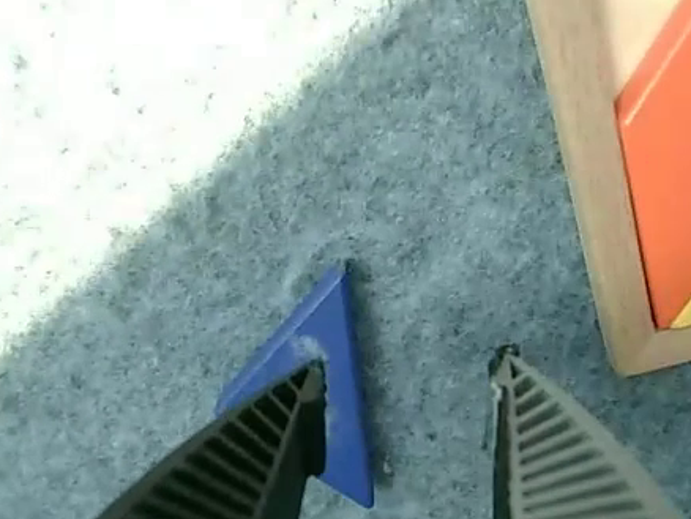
Could you estimate how far the loose blue triangle near <338, 368> is from the camera? (Unit: inches) Number only.
6.4
Which is closer: the spot at pixel <19, 201>, the spot at pixel <224, 492>?
spot at pixel <224, 492>
What's the depth to the spot at pixel <625, 216>? (Unit: inches) Number only.
5.6
Depth to the spot at pixel <605, 319>, please. (Unit: inches) Number only.
6.1
i need the depth for the spot at pixel <642, 404>
(Unit: inches) Number only.
6.7
